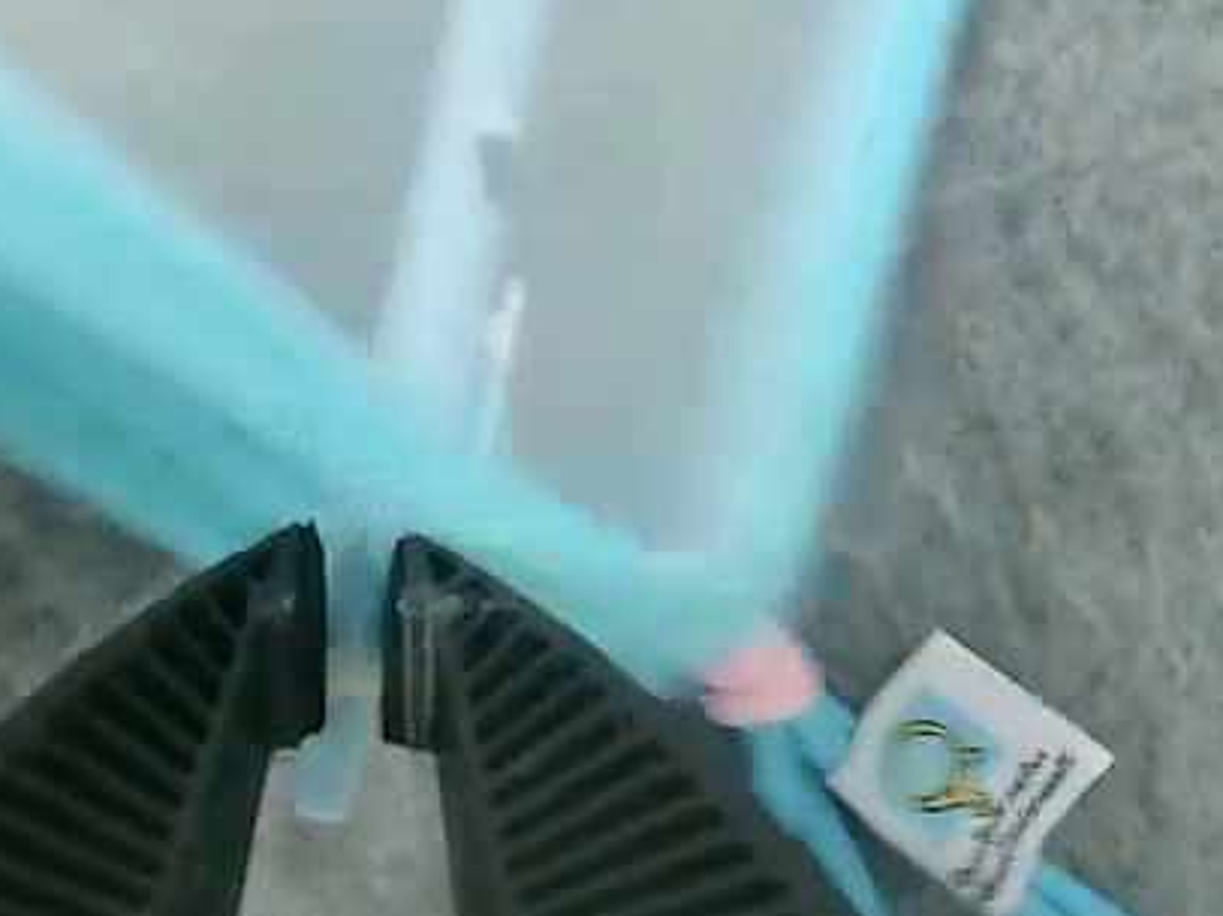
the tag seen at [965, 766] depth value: 19.7cm
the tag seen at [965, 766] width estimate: 3.3cm
